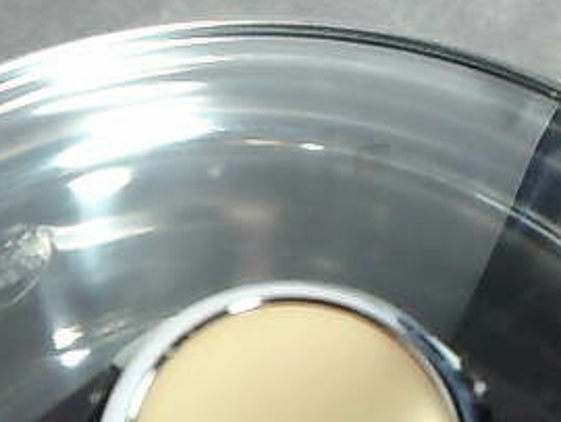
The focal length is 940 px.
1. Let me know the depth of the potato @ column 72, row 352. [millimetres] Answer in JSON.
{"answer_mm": null}
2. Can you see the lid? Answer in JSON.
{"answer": true}
